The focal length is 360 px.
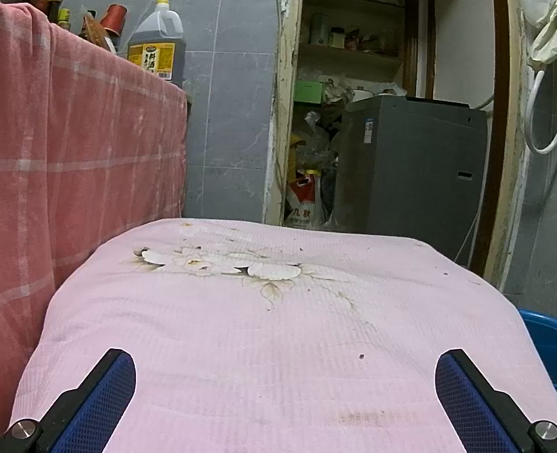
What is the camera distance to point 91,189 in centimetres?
39.1

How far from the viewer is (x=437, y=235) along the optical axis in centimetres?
133.4

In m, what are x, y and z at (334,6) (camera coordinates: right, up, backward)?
(0.353, 1.411, -1.965)

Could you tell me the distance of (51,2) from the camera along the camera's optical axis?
1.967 ft

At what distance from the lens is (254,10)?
0.804m

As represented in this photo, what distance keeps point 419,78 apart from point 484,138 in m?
0.880

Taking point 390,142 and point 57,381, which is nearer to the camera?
point 57,381

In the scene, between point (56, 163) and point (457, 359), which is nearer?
point (457, 359)

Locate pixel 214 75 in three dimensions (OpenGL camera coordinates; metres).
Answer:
(-0.161, 0.383, -0.839)

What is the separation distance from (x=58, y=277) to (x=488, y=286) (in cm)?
48.1

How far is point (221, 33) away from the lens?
815 mm

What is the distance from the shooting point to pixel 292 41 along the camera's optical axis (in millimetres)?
836

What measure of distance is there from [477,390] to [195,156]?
0.874 meters

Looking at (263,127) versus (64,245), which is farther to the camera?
(263,127)

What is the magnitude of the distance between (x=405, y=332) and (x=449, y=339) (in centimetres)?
3.9

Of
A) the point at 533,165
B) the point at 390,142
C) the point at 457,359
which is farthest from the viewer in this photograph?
the point at 390,142

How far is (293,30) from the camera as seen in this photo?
0.832 m

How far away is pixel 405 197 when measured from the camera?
1294mm

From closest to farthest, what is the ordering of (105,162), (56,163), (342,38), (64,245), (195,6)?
1. (56,163)
2. (64,245)
3. (105,162)
4. (195,6)
5. (342,38)

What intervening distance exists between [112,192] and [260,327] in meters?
0.320

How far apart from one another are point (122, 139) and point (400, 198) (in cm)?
107.2

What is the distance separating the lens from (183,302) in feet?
0.897

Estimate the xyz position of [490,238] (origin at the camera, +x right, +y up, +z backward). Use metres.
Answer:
(0.680, -0.030, -1.006)
